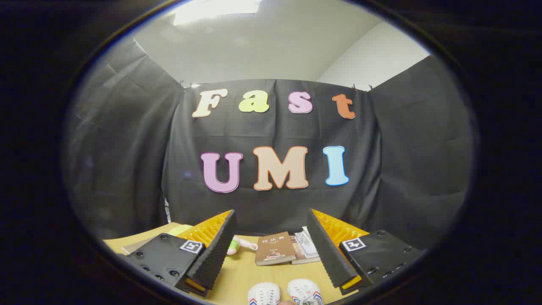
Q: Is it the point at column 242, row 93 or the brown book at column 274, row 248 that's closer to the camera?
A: the brown book at column 274, row 248
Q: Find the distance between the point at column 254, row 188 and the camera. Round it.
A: 88 cm
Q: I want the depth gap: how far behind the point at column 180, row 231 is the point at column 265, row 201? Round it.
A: 40 cm
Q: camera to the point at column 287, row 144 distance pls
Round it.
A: 94 cm
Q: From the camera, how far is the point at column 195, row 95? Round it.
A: 105 cm
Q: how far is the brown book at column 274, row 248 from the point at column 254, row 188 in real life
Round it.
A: 48 cm
